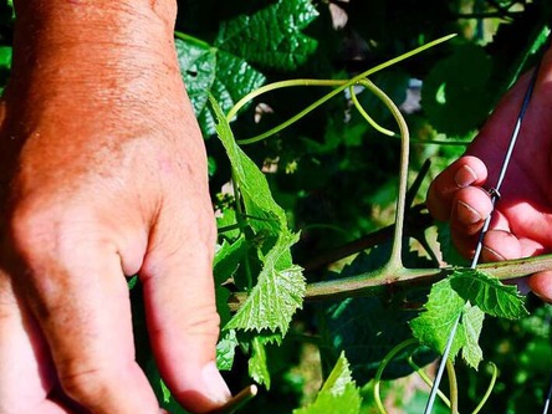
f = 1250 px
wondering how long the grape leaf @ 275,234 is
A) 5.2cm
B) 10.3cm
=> B)
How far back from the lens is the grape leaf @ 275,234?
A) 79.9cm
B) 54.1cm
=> B)
